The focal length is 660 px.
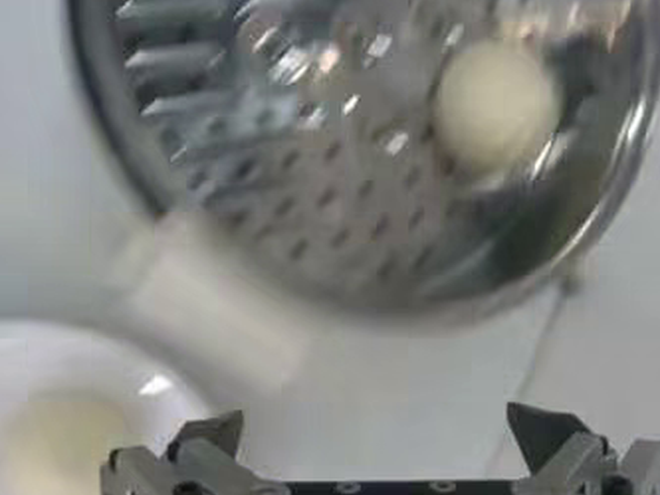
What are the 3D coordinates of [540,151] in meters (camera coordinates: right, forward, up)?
(0.113, 0.351, 0.051)

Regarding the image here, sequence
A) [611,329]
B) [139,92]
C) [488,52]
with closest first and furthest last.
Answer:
[139,92] → [488,52] → [611,329]

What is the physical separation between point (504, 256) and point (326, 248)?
93 millimetres

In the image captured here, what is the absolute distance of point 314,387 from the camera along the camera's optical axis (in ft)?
1.620

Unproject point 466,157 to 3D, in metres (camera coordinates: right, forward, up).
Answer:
(0.074, 0.354, 0.048)

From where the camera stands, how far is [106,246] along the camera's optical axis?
435 mm

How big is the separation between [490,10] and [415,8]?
48 millimetres

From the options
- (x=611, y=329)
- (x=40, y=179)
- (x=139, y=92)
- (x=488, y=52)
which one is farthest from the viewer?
(x=611, y=329)

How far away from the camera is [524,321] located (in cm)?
56.7

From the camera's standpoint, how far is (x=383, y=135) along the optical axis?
0.351 meters

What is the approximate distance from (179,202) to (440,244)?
14.1cm

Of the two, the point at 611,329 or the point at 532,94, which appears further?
the point at 611,329

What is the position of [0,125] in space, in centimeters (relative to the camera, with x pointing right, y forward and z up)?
(-20.1, 41.0, 7.4)

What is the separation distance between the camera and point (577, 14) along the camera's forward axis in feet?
1.187

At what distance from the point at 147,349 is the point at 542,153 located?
283 millimetres

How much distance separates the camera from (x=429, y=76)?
360 millimetres

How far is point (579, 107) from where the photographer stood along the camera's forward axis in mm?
352

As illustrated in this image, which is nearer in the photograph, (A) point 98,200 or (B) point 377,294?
(B) point 377,294

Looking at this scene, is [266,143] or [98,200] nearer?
[266,143]

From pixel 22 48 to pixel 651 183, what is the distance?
52.8 centimetres

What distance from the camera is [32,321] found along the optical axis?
1.374 ft

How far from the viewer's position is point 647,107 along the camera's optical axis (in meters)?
0.329

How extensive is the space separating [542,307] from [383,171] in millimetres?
289
